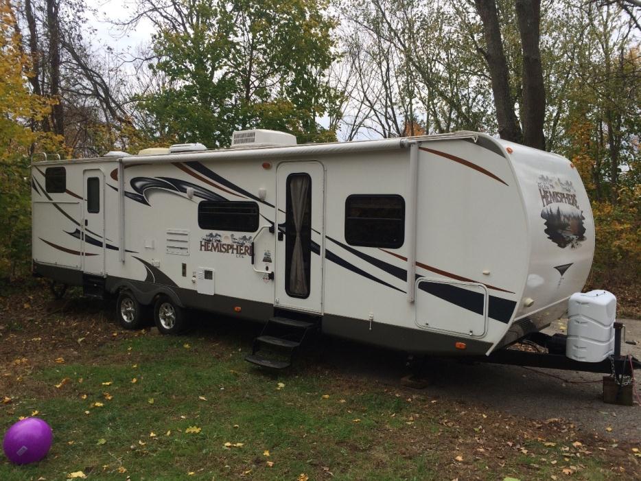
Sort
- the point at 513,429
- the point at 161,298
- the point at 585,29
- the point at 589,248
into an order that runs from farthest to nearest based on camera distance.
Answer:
the point at 585,29 > the point at 161,298 > the point at 589,248 > the point at 513,429

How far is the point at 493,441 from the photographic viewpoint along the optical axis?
452cm

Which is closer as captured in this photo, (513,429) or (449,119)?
(513,429)

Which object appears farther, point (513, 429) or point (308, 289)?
point (308, 289)

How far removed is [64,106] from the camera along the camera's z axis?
1841 centimetres

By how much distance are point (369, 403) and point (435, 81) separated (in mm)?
16908

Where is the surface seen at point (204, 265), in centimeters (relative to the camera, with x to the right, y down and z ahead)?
(-162, 35, 747)

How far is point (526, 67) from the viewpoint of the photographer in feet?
30.6

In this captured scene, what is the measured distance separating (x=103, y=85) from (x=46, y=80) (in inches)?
89.2

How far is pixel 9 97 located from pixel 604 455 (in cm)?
1052

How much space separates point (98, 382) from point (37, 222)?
531 centimetres

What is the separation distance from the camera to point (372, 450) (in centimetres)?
438

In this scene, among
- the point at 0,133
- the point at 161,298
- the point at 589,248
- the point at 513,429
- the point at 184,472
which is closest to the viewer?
the point at 184,472

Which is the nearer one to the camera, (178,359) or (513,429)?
(513,429)

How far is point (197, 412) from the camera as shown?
5.20 m

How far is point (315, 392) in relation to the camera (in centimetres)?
578

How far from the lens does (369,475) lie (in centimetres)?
396

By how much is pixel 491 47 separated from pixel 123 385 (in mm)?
8439

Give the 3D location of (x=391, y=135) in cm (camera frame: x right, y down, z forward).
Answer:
(352, -520, 2652)

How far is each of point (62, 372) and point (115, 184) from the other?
11.0 ft

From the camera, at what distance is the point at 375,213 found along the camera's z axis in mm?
5715

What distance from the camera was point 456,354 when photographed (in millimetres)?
5195

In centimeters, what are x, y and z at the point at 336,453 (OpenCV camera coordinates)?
(13, 172, 432)
